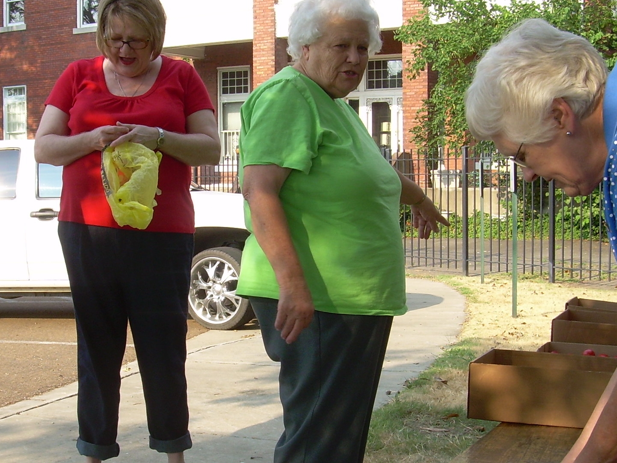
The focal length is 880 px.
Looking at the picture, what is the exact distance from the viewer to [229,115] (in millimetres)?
23733

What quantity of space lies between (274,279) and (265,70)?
63.5 ft

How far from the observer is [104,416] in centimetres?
352

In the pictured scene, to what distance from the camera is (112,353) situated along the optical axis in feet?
11.6

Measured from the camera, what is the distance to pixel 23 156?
8.31 metres

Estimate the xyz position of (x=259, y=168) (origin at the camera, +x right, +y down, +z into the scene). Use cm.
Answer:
(-15, -20, 275)

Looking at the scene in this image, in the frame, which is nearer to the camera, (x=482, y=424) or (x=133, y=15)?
(x=133, y=15)

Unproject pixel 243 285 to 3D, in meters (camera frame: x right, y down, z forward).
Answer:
(-0.22, 0.18, 2.95)

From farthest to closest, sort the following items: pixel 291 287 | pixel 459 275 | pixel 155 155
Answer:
pixel 459 275 → pixel 155 155 → pixel 291 287

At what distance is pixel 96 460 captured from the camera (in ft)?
11.8

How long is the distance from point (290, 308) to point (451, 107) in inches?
628

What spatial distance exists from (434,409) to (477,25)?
44.3 ft

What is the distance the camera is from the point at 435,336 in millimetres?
7683

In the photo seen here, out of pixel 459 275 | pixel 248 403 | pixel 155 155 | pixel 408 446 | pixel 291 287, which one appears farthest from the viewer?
pixel 459 275

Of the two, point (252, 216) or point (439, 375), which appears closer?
point (252, 216)

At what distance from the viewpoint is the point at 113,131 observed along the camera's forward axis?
10.8 feet

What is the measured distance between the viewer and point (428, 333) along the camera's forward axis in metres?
7.86

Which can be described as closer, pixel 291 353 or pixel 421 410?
pixel 291 353

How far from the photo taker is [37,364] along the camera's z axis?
6.70 m

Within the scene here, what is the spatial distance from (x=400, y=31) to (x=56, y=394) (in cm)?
1455

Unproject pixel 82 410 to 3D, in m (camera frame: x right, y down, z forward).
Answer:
(-0.92, 0.72, 3.54)

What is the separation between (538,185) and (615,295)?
5.18 meters

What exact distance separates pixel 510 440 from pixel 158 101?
1.89 m
